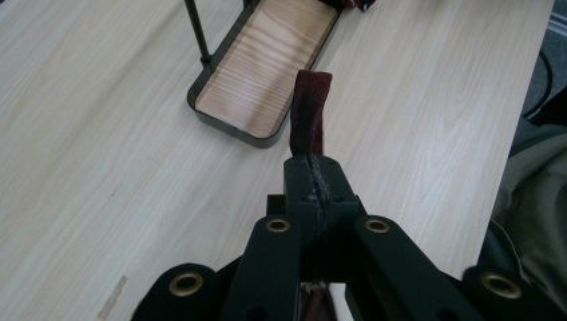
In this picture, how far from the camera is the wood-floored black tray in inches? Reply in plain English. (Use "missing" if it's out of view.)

12.5 inches or so.

